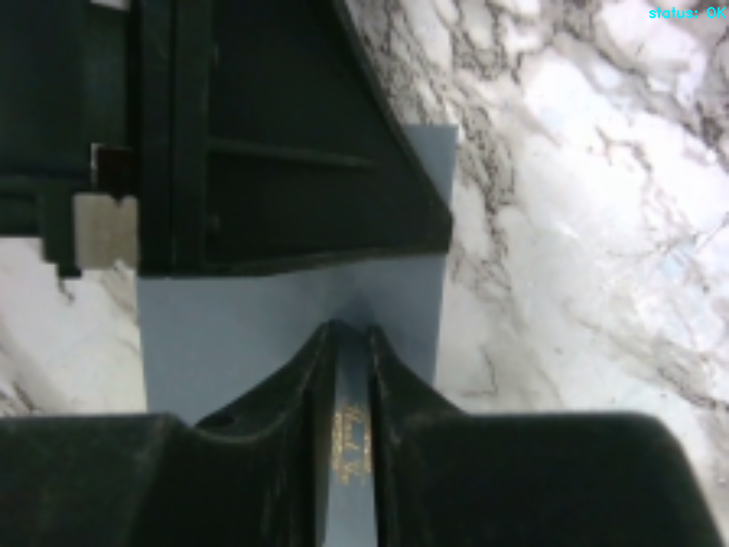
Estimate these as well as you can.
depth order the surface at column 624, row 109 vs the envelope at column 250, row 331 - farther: envelope at column 250, row 331
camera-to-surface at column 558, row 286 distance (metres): 0.138
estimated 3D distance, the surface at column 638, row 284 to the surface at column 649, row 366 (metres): 0.027
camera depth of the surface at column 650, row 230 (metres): 0.130
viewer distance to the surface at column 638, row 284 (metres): 0.134
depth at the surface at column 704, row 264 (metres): 0.129
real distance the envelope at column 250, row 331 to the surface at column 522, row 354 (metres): 0.094
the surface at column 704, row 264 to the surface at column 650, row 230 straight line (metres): 0.019
